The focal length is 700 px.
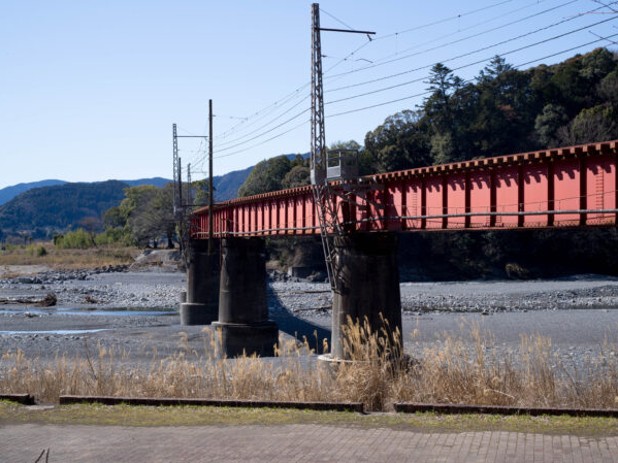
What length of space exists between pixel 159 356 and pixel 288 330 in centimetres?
1170

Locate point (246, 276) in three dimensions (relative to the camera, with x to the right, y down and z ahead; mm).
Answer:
(-3410, 2461, 37876)

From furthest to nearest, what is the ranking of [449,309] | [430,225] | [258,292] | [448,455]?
[449,309]
[258,292]
[430,225]
[448,455]

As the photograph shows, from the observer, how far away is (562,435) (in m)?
10.4

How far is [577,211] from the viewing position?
1711 centimetres

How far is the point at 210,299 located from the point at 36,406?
35.7m

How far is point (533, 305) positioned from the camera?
53991mm

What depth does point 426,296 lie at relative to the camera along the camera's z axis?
62267 mm

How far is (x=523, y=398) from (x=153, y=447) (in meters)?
6.84

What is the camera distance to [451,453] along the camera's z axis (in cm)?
973

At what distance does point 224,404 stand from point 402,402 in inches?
137

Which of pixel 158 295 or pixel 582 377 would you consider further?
pixel 158 295

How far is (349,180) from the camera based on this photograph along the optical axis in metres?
24.2

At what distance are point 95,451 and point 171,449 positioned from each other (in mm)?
1148

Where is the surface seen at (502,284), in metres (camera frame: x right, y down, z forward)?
(21.32, 5.78, 76.34)

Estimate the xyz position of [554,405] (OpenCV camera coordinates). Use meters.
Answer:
(4.46, 3.17, 12.59)

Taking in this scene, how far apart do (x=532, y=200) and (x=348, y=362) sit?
719 centimetres

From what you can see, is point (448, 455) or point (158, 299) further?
point (158, 299)

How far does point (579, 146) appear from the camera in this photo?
1725 cm

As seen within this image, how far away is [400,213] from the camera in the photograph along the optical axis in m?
23.2

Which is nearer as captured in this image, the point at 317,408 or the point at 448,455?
the point at 448,455

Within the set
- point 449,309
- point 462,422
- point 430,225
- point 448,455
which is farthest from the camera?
point 449,309

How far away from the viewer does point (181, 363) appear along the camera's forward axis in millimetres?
16460
